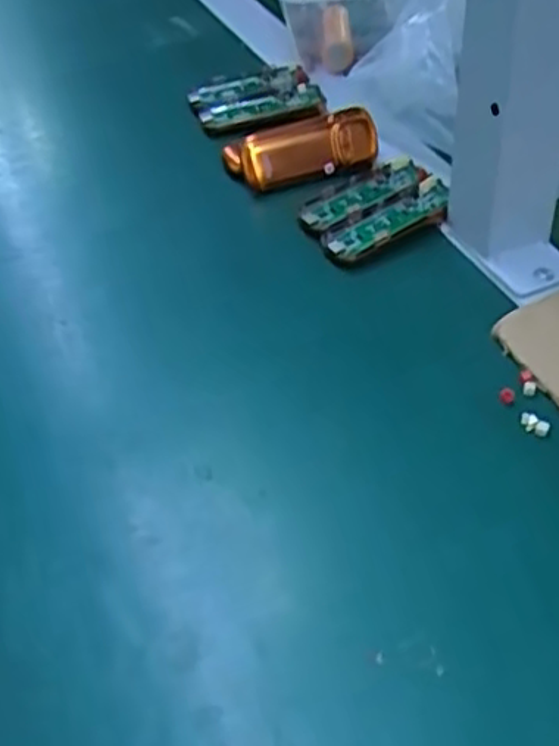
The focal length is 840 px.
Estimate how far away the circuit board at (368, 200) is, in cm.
47.7
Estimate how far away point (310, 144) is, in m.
0.483
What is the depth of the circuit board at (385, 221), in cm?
45.6
